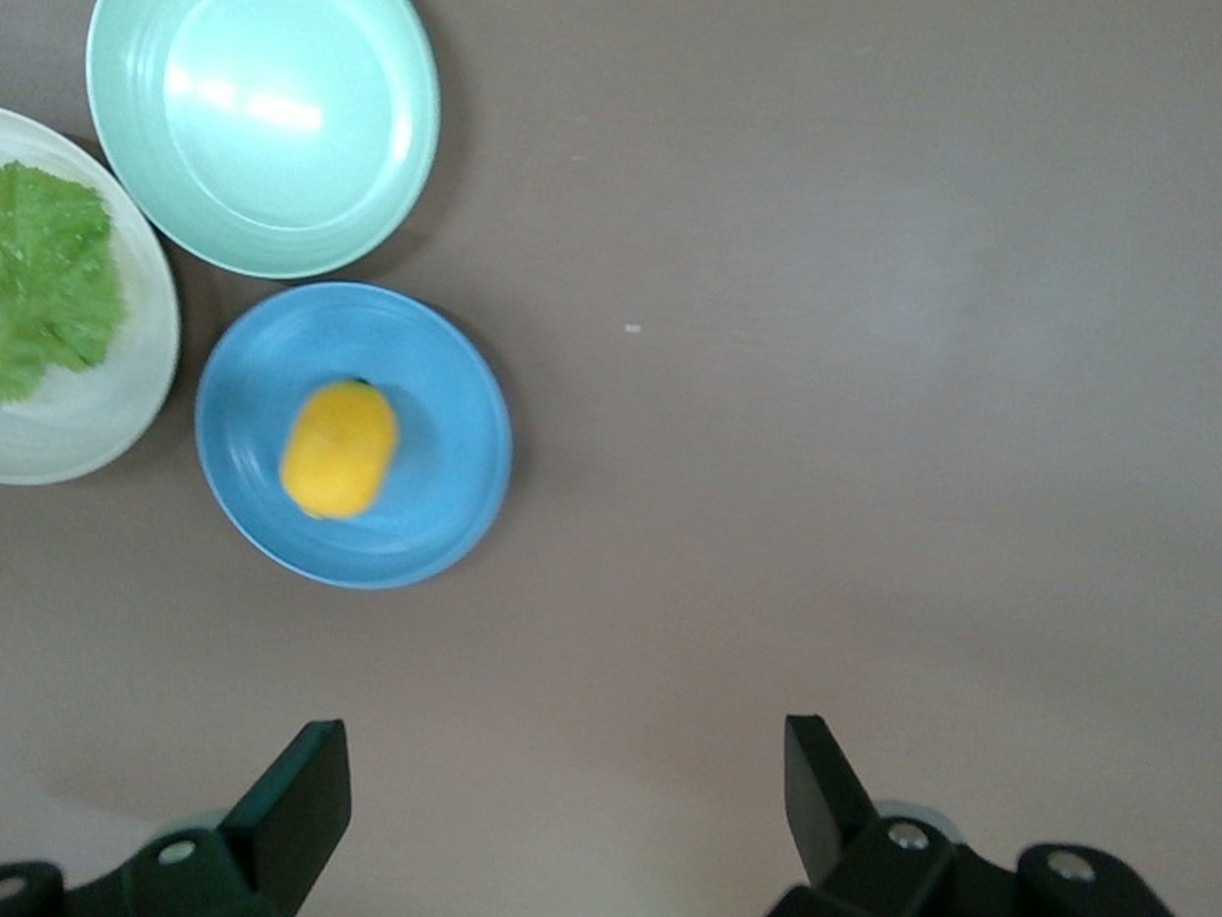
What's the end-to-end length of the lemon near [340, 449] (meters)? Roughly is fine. 0.09 meters.
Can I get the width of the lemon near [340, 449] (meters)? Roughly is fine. 0.06 meters.
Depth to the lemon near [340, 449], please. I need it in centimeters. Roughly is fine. 42 centimeters.
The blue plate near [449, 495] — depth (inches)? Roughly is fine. 19 inches.
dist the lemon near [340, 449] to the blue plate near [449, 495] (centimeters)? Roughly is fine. 8 centimeters.
